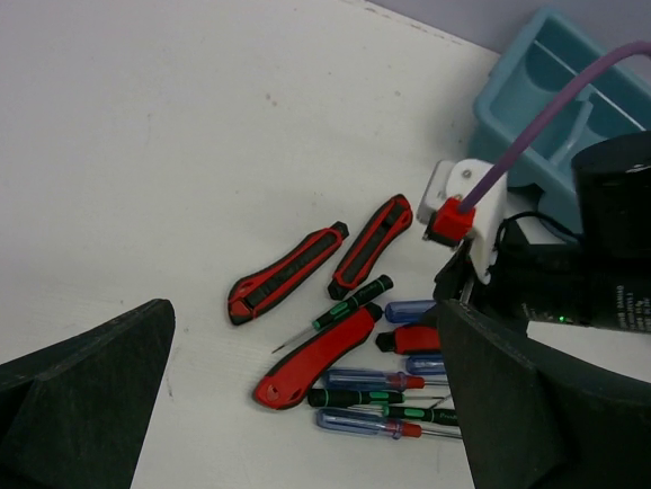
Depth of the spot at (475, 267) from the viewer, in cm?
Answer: 30.1 cm
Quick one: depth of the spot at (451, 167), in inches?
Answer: 11.1 in
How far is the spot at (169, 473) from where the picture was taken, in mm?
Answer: 343 mm
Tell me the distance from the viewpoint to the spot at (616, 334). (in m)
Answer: 0.563 m
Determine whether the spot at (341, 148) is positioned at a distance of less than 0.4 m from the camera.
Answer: no
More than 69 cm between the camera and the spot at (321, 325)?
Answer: no
